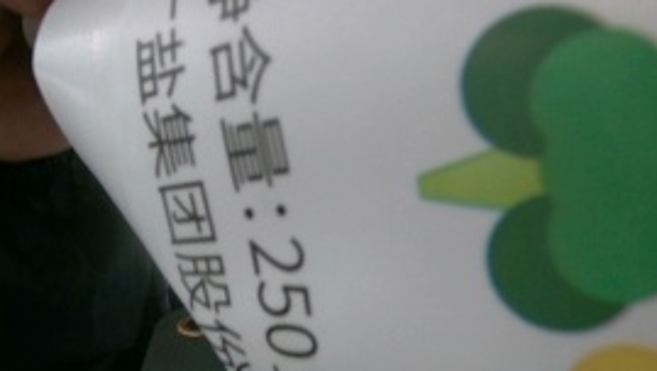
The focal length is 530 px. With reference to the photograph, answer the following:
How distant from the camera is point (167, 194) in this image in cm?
6.9

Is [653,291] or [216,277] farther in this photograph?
[216,277]

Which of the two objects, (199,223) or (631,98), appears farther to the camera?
(199,223)

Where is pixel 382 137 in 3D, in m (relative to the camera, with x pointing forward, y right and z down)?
(0.054, 0.005, -0.005)

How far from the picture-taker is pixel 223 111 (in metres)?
0.061

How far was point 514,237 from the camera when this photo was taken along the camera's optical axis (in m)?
0.050

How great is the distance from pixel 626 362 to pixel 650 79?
0.97 inches

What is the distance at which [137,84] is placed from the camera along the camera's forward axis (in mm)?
68

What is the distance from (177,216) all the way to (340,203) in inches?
0.94

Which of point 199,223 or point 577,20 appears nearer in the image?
point 577,20

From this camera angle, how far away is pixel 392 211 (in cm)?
5.5

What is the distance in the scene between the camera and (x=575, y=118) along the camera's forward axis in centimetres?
4.6

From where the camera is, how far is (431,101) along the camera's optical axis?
0.168 feet

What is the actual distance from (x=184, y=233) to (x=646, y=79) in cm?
5.3

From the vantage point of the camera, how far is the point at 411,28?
0.051m

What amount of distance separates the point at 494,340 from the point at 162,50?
0.050 m

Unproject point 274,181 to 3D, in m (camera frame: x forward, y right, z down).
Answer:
(0.060, -0.006, 0.000)

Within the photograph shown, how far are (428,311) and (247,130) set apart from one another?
28 millimetres

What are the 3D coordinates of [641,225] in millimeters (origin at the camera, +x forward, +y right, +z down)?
(45, 26, 3)

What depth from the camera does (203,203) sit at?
0.215 feet
